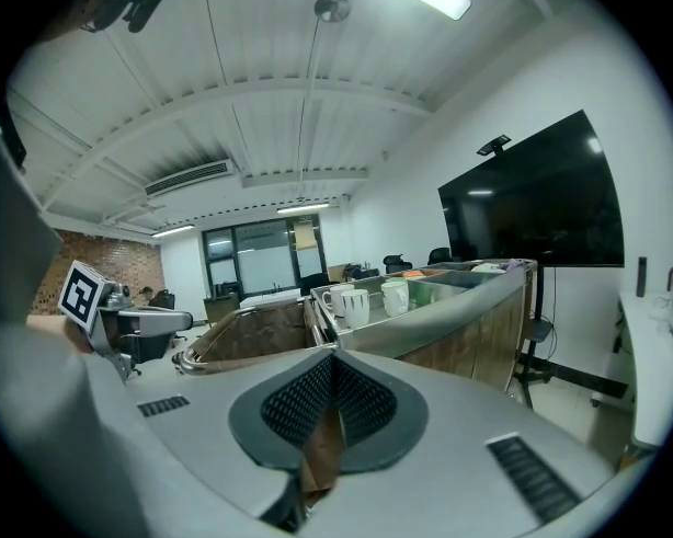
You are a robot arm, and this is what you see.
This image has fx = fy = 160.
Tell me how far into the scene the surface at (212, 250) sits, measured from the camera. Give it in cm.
379.0 cm
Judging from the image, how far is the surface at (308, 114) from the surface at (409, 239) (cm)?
209.6 cm
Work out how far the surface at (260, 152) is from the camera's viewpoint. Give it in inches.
76.6 in
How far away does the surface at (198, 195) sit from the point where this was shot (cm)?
238.8 cm
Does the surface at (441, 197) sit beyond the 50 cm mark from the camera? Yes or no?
Yes
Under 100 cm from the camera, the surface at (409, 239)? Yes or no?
No
